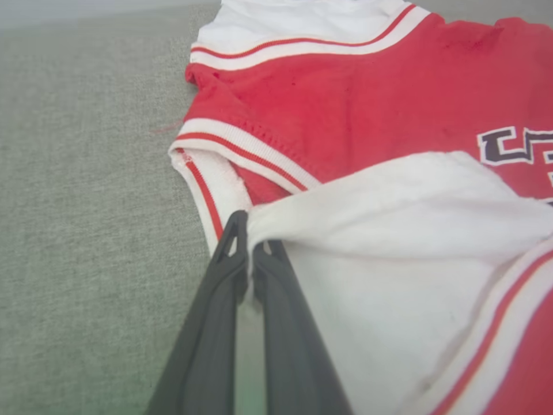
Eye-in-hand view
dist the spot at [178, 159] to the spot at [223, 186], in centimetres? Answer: Roughly 2.7 centimeters in a straight line.
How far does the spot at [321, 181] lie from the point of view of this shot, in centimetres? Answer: 13.0 centimeters from the camera.
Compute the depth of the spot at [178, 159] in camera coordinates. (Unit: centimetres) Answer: I'd estimate 13.3 centimeters.
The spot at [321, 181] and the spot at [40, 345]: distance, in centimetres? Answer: It's about 12.8 centimeters.
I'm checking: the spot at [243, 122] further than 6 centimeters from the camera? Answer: yes
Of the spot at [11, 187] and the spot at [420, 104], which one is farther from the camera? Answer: The spot at [420, 104] lies farther out.
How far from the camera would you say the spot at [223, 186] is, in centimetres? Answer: 12.7 centimeters from the camera.
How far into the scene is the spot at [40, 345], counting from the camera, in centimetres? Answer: Close to 9.5 centimeters.
